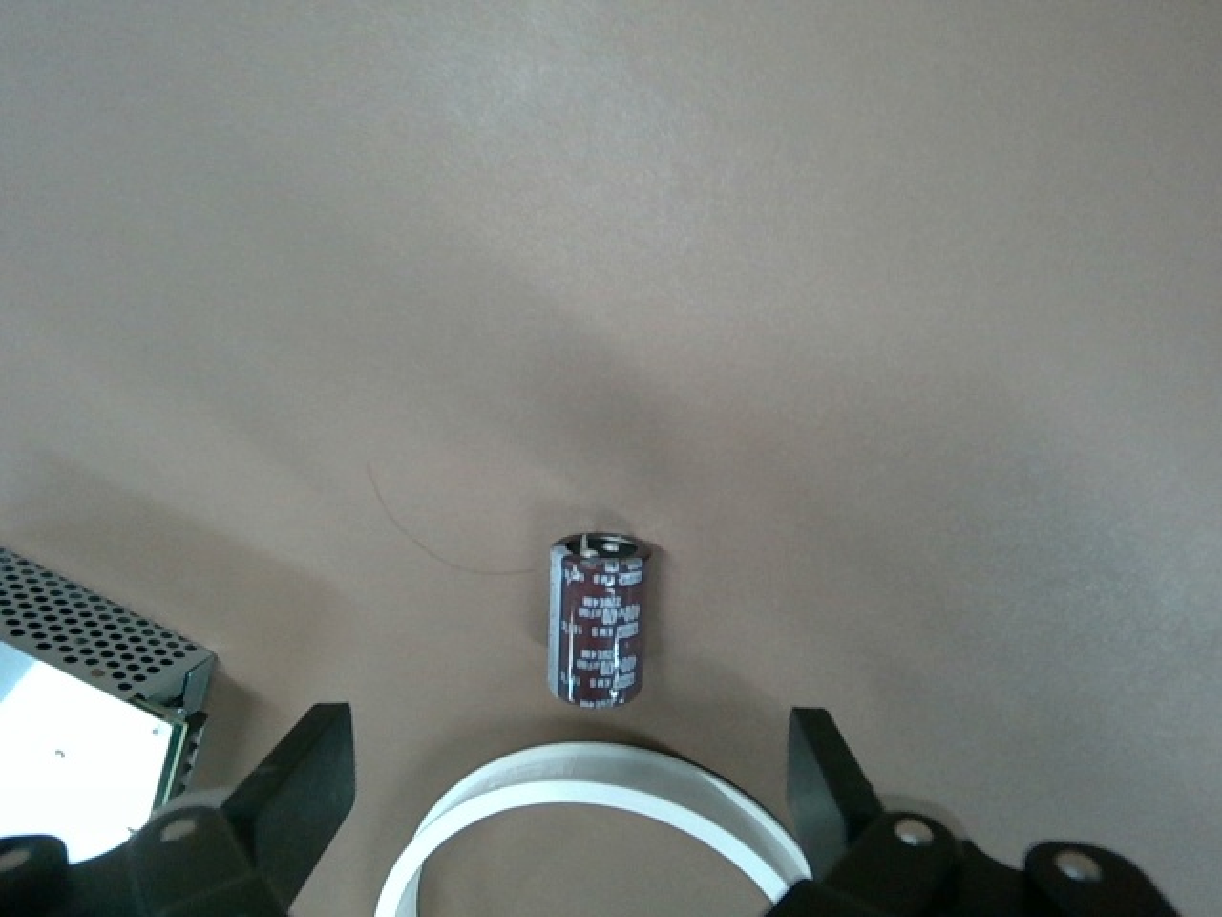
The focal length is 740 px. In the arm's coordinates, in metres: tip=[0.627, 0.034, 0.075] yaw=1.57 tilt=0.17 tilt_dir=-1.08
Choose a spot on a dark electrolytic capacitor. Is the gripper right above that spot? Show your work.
Dark electrolytic capacitor: at (600, 568)
Going straight down, the gripper lands at: (609, 650)
Offset right in the image ≈ -0.002 m
Offset up in the image ≈ 0.025 m
Image right, in the arm's axes = (cos(yaw), sin(yaw)) = (cos(1.57), sin(1.57)) = (0.001, 1.000)
Image up, in the arm's axes = (-sin(yaw), cos(yaw)) = (-1.000, 0.001)
Move = offset right * image right + offset up * image up = -0.002 * (0.001, 1.000) + 0.025 * (-1.000, 0.001) = (-0.025, -0.002) m
New position = tip + move = (0.627, 0.034) + (-0.025, -0.002) = (0.602, 0.032) m
Distance to move = sqrt((-0.025)^2 + (-0.002)^2) = 0.025 m
Lined up (within 0.02 m)? 0.025 >= 0.02, so no
